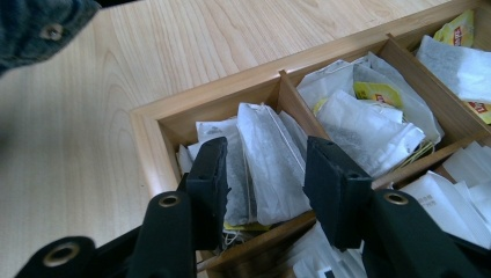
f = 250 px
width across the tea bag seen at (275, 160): 0.026m
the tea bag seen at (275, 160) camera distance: 0.115m
